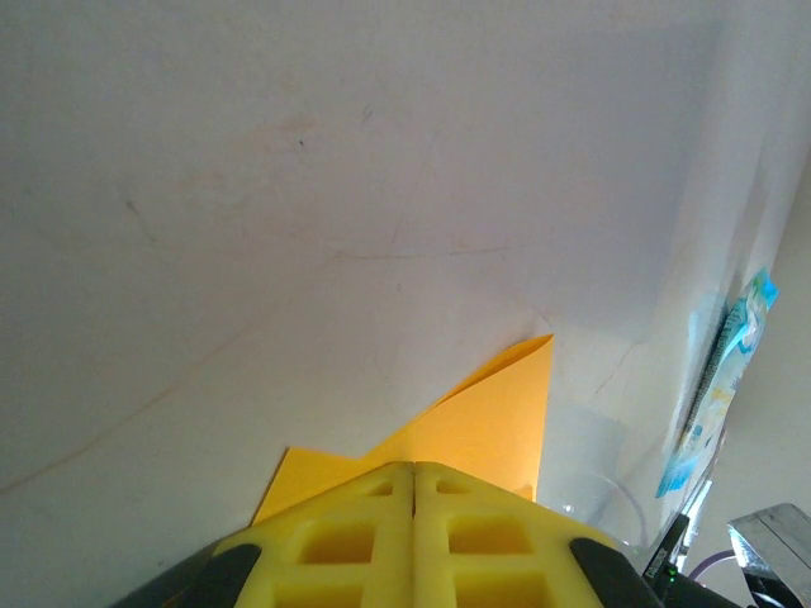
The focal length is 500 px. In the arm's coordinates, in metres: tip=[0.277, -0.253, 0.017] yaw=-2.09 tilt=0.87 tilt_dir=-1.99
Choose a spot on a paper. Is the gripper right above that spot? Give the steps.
Paper: pixel (483, 431)
Going straight down, the gripper lands at: (405, 483)
Offset right in the image ≈ 0.025 m
Offset up in the image ≈ -0.001 m
Image right, in the arm's axes = (cos(yaw), sin(yaw)) = (cos(-2.09), sin(-2.09)) = (-0.496, -0.868)
Image up, in the arm's axes = (-sin(yaw), cos(yaw)) = (0.868, -0.496)
Move = offset right · image right + offset up · image up = 0.025 · (-0.496, -0.868) + (-0.001) · (0.868, -0.496) = (-0.013, -0.021) m
Target = tip + move = (0.277, -0.253) + (-0.013, -0.021) = (0.264, -0.274) m
Length of the move = √((-0.013)² + (-0.021)²) = 0.025 m
Lined up (within 0.02 m)? 0.025 ≥ 0.02, so no
